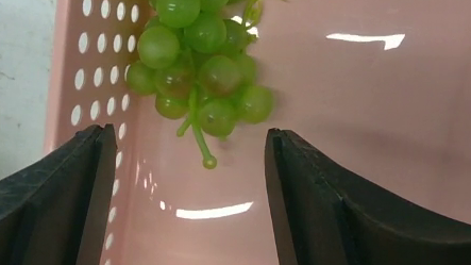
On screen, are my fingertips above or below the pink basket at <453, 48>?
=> below
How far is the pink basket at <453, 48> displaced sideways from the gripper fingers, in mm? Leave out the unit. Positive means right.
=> 124
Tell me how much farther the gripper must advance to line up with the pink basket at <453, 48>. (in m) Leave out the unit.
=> 0.068
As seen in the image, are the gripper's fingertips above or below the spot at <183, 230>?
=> above
